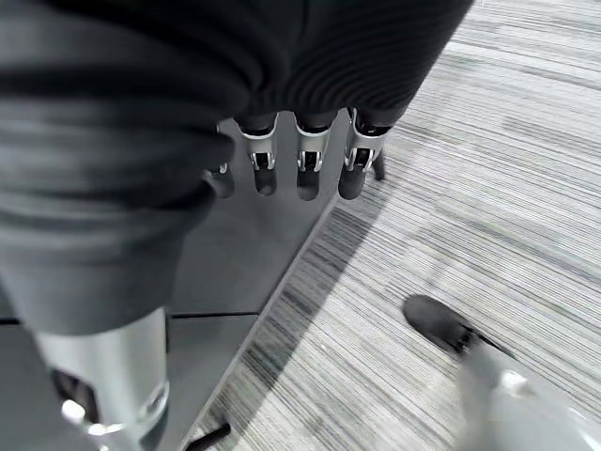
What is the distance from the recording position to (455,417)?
51.3 centimetres

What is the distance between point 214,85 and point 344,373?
0.629 metres

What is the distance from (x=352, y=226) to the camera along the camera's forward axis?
664 mm

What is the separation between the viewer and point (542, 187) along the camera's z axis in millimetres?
548

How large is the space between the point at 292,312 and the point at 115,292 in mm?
627

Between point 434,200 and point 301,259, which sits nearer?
point 434,200

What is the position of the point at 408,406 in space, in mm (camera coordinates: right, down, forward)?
(221, 300, 544)

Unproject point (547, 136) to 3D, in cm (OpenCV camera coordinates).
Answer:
(49.2, -19.4, 56.4)

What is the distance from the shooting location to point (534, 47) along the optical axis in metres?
0.608

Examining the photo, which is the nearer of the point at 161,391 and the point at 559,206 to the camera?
the point at 161,391

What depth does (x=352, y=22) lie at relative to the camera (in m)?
0.061

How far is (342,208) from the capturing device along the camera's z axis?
684 millimetres

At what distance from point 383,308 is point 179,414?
0.401 m

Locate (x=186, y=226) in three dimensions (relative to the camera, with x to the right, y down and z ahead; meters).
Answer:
(-0.023, -0.003, 0.071)

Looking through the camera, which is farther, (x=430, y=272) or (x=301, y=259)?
(x=301, y=259)

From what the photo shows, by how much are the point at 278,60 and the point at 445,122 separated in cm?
70.2

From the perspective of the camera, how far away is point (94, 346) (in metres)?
0.066

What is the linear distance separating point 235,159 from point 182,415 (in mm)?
398

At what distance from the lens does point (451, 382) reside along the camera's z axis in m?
0.527

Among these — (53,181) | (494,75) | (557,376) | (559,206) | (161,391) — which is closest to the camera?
(53,181)

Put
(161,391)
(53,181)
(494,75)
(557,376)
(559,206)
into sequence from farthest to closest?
(494,75) > (559,206) > (557,376) > (161,391) > (53,181)

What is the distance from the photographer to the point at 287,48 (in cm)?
6.3

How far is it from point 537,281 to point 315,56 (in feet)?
2.058
